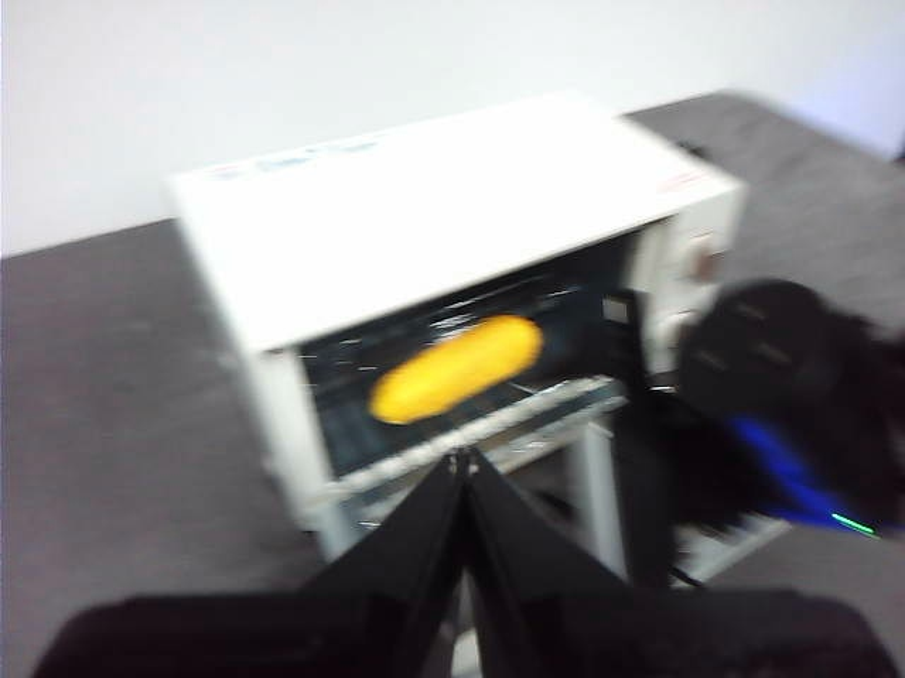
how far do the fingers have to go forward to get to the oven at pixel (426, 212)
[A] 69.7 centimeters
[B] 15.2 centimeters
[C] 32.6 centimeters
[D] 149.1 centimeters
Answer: [C] 32.6 centimeters
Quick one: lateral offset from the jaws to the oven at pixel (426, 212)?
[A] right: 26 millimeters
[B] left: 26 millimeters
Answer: [B] left: 26 millimeters
